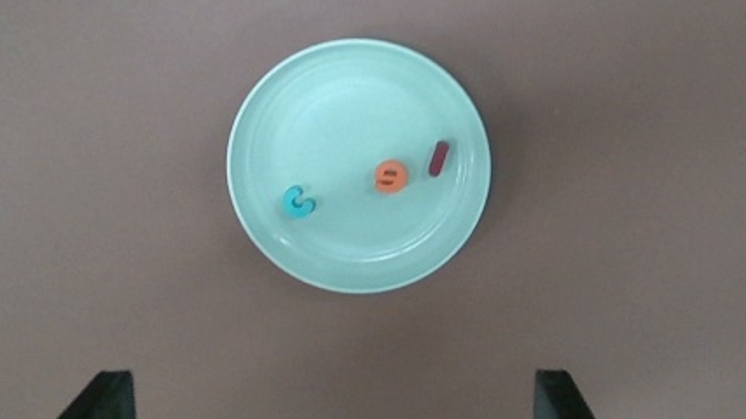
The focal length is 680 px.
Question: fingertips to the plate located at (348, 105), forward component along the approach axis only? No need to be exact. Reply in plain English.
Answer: Along where the gripper points, the separation between its tips and the plate located at (348, 105) is 360 mm.

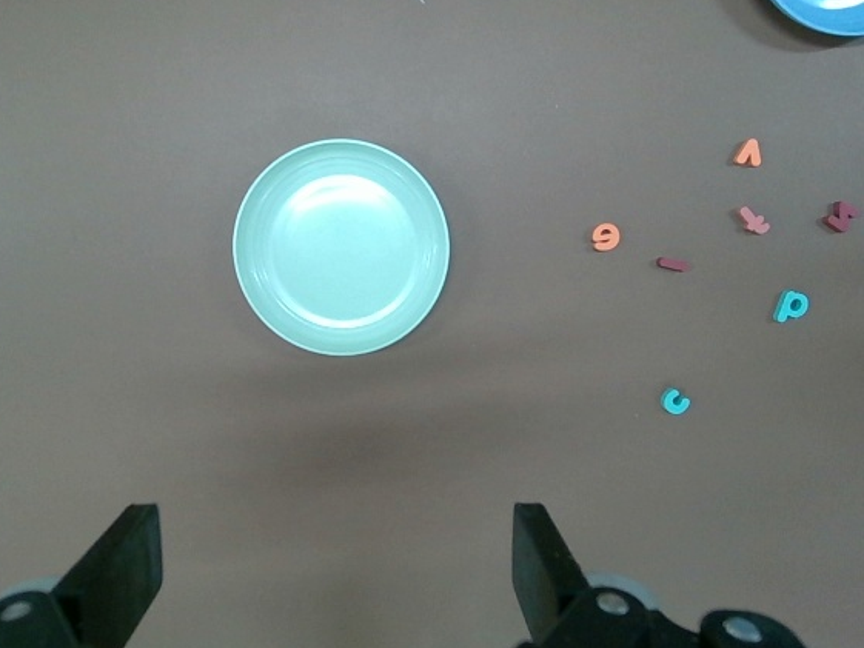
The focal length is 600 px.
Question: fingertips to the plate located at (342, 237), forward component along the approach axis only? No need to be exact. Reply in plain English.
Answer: Along where the gripper points, the separation between its tips and the plate located at (342, 237) is 406 mm.

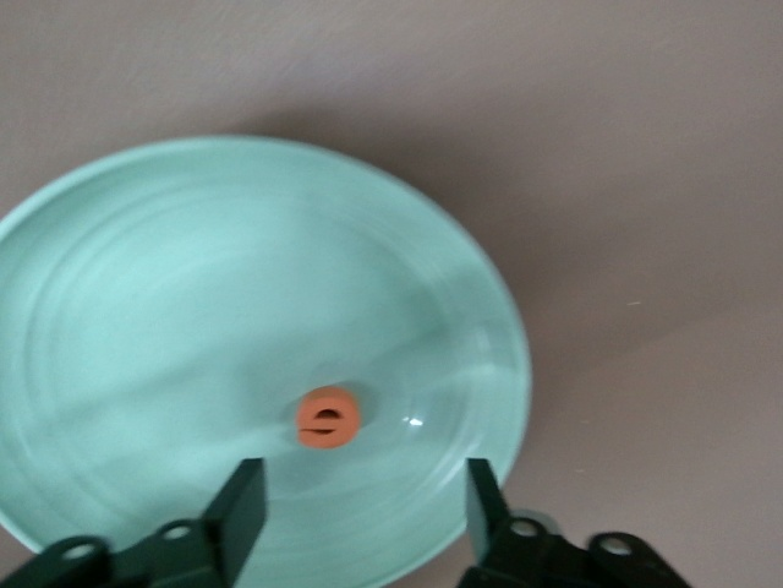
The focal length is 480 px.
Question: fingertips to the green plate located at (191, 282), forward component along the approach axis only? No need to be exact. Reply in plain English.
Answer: Along where the gripper points, the separation between its tips and the green plate is 8 mm.

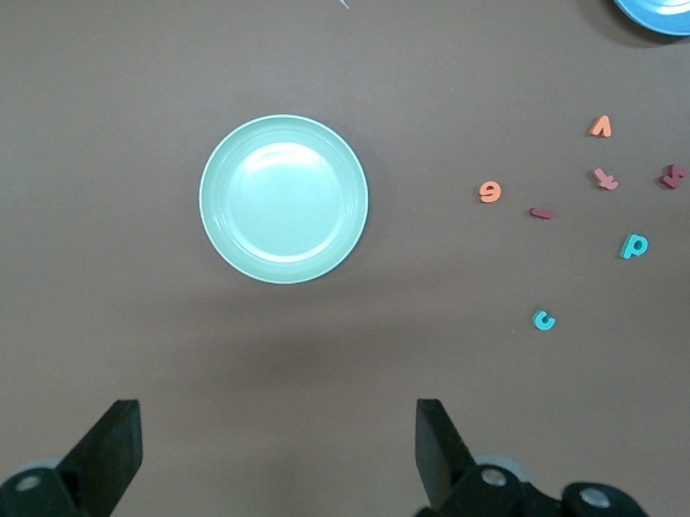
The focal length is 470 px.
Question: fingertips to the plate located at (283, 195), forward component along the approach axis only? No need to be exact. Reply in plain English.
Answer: Along where the gripper points, the separation between its tips and the plate located at (283, 195) is 407 mm.

